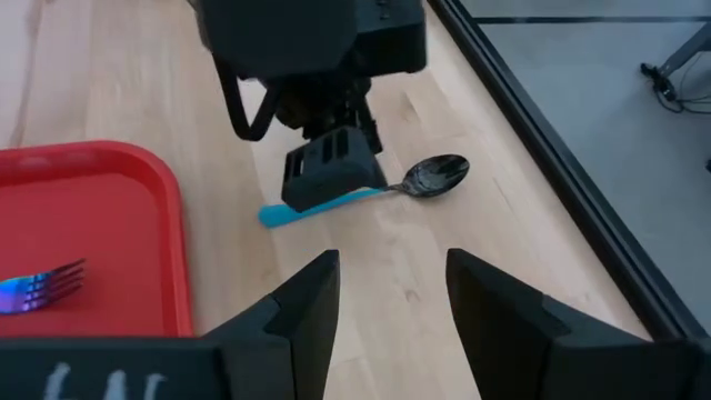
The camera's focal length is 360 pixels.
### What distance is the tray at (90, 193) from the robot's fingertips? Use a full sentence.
Measured at the fingertips, my distance to the tray at (90, 193) is 28.8 centimeters.

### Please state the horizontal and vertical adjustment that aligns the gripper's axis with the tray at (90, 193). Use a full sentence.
To line the gripper up with the tray at (90, 193) in its own frame, it should move 22.6 centimeters to the left and 3.9 centimeters down.

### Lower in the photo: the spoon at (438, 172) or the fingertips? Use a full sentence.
In the photo, the fingertips appear lower than the spoon at (438, 172).

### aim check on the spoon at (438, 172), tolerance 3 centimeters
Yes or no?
no

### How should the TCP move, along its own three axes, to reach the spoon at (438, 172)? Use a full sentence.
Measured from the fingertips in the gripper's own frame, the spoon at (438, 172) lies 6.7 centimeters to the right, 3.9 centimeters down and 23.4 centimeters forward.

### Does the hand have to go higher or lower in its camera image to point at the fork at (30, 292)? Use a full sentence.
Pointing the TCP at the fork at (30, 292) means moving it in the image down.

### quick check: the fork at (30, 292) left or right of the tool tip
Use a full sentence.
To grasp the fork at (30, 292), the jaws have to slide left.

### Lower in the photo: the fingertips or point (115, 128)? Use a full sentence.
The fingertips are lower in the photo.

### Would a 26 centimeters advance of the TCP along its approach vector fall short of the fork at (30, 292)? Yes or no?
no

